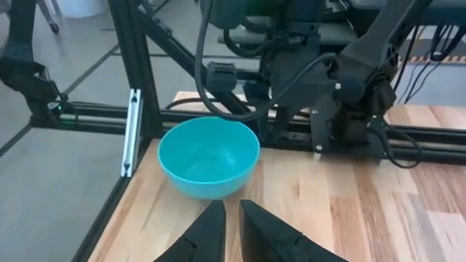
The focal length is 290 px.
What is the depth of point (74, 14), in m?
3.680
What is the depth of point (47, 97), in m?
0.567
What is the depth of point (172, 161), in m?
0.458
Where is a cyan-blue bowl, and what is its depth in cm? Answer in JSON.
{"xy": [209, 147], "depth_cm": 48.2}
